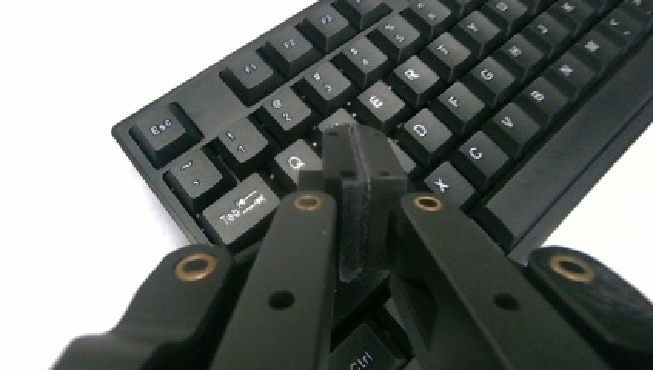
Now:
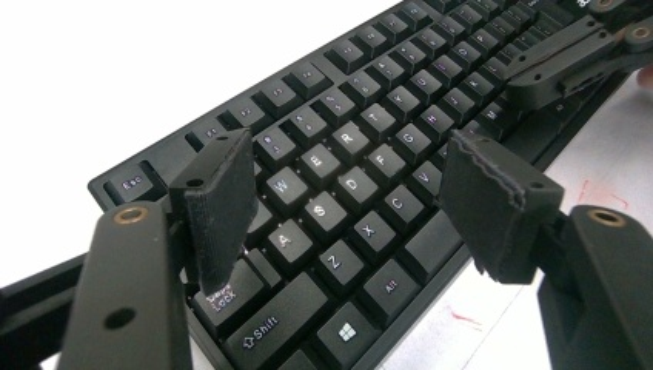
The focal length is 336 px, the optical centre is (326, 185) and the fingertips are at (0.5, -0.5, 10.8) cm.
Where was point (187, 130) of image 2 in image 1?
[220, 66]
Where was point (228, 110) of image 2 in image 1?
[269, 42]
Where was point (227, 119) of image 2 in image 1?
[267, 53]
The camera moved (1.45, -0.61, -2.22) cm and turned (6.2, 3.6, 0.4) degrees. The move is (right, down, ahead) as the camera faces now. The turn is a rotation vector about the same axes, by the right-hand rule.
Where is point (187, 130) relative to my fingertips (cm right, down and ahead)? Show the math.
Same point in image 1: (220, 66)
Lens distortion: small
Corrected for the turn = (220, 66) rotated by (-6.2, -3.6, -0.4) degrees = (199, 104)
Shift in y = 104 - 130 = -26 px
Pixels from centre = 104 - 185 = -81 px
Depth = (focal length * move down - pixels from centre * move ahead) / shift = (336 * (-0.61) - (-81) * (-2.22)) / (-26) = (-204.96 - 179.82) / (-26) = -384.78 / (-26) = 14.8 cm
Right of the camera = (x - centre x) * depth / focal length = (187 - 326) * 14.8 / 336 = -6.1 cm
Down from the camera = (y - centre y) * depth / focal length = (130 - 185) * 14.8 / 336 = -2.4 cm
From the fingertips = (right, down, depth) - fingertips = (-6.1, -2.4, 14.8) - (0.5, -0.5, 10.8) = (-6.6, -1.9, 4.0) cm
Would the fingertips close on that exact spot? no
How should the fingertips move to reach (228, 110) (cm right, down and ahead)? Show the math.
Same point in image 1: (269, 42)
Lens distortion: small
Corrected for the turn = (269, 42) rotated by (-6.2, -3.6, -0.4) degrees = (249, 82)
Shift in y = 82 - 110 = -28 px
Pixels from centre = 82 - 185 = -103 px
Depth = (focal length * move down - pixels from centre * move ahead) / shift = (336 * (-0.61) - (-103) * (-2.22)) / (-28) = (-204.96 - 228.66) / (-28) = -433.62 / (-28) = 15.5 cm
Right of the camera = (x - centre x) * depth / focal length = (228 - 326) * 15.5 / 336 = -4.5 cm
Down from the camera = (y - centre y) * depth / focal length = (110 - 185) * 15.5 / 336 = -3.5 cm
From the fingertips = (right, down, depth) - fingertips = (-4.5, -3.5, 15.5) - (0.5, -0.5, 10.8) = (-5.0, -3.0, 4.7) cm
Would the fingertips close on that exact spot? no
